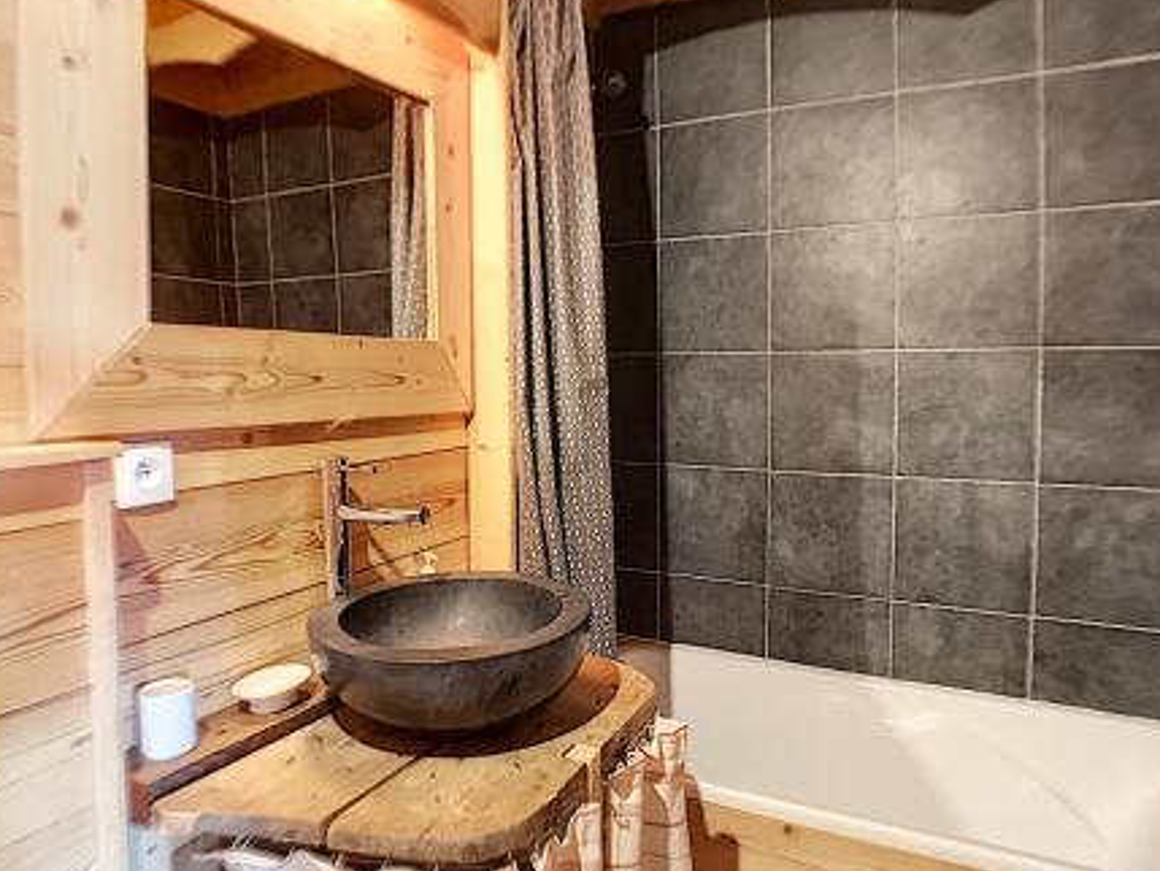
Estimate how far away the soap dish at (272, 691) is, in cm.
124.5
